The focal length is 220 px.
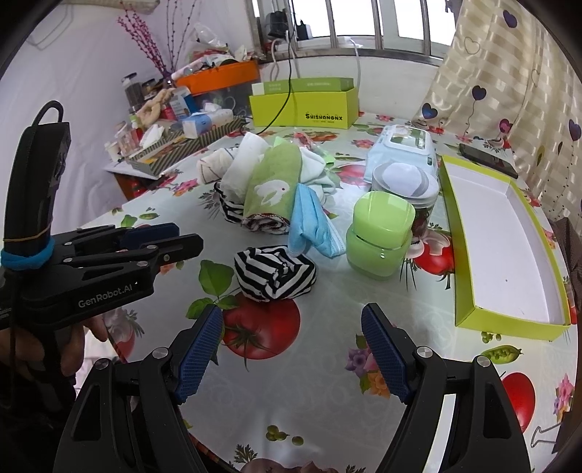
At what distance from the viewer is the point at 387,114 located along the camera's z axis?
0.542 metres

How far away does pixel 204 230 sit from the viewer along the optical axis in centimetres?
26.9

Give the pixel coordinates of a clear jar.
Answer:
(406, 186)

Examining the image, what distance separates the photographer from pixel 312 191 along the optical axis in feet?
0.776

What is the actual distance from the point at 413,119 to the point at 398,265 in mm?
577

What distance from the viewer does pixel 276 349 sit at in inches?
6.22

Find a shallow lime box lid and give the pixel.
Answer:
(510, 254)

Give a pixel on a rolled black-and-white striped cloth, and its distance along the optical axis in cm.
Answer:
[275, 273], 17.0 cm

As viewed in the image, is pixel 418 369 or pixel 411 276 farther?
pixel 411 276

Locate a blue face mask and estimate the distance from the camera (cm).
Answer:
[313, 225], 18.5 cm

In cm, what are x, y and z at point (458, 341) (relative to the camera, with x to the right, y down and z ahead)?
(13.8, 7.7, 13.3)

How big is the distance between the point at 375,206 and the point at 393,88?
1.877 ft

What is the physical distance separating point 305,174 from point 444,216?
0.603ft

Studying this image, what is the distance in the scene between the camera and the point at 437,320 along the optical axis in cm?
15.1

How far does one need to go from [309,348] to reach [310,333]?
13mm

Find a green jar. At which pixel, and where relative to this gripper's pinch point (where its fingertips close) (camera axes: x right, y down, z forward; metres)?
(379,235), offset (0.064, -0.045, 0.024)

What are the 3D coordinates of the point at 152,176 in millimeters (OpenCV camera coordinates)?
(-339, -175, 455)

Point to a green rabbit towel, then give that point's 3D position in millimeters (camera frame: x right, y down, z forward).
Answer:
(270, 189), at (-21, -62, 232)

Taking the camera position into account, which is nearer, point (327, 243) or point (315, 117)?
point (327, 243)

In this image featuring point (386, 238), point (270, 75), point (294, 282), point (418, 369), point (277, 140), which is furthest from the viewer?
point (270, 75)

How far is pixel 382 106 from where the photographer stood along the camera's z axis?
530 mm

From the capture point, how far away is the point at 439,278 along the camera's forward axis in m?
0.177

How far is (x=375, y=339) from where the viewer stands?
0.308 ft
